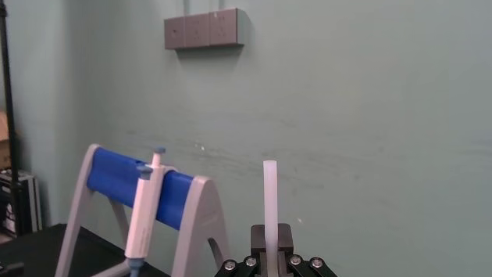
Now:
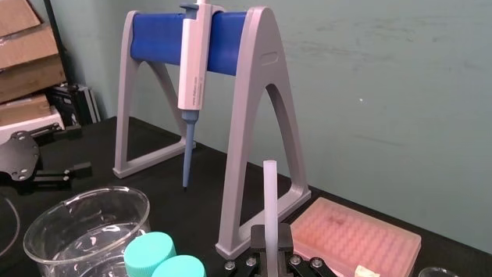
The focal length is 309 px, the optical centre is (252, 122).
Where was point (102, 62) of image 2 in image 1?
[54, 152]
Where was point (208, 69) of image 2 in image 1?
[156, 219]
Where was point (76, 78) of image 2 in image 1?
[21, 163]
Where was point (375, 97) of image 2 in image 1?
[311, 219]
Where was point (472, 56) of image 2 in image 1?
[384, 193]
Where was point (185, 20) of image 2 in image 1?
[140, 181]
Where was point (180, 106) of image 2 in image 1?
[127, 254]
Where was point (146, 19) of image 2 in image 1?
[107, 156]
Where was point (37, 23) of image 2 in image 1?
out of view
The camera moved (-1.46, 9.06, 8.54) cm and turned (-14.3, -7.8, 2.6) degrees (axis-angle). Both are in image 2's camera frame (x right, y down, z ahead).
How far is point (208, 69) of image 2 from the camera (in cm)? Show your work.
In image 1: (156, 219)
Lens distortion: small
Without the rotation = (156, 219) rotated by (14.3, 7.8, -2.6) degrees = (206, 140)
Disparity in y = 140 - 69 = 71 px
Pixels from centre = 140 - 122 = 18 px
Depth = (focal length * move down - pixels from centre * move ahead) / disparity = (309 * 9.06 - 18 * 8.54) / 71 = (2799.54 - 153.72) / 71 = 2645.82 / 71 = 37.3 cm
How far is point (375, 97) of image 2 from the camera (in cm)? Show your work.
In image 1: (311, 219)
Lens distortion: small
Without the rotation = (311, 219) rotated by (14.3, 7.8, -2.6) degrees = (355, 137)
Disparity in y = 137 - 97 = 40 px
Pixels from centre = 137 - 122 = 15 px
Depth = (focal length * move down - pixels from centre * move ahead) / disparity = (309 * 9.06 - 15 * 8.54) / 40 = (2799.54 - 128.1) / 40 = 2671.44 / 40 = 66.8 cm
